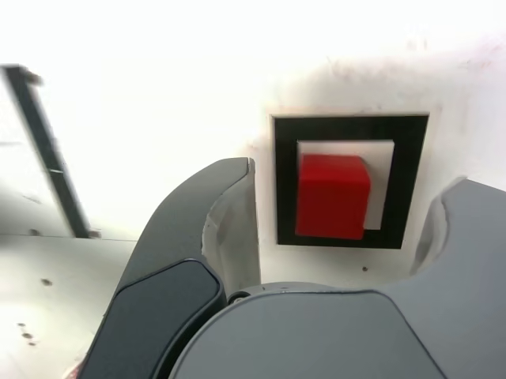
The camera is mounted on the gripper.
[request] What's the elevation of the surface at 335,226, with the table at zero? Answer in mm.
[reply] 38
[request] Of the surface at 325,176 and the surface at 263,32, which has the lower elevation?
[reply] surface at 263,32
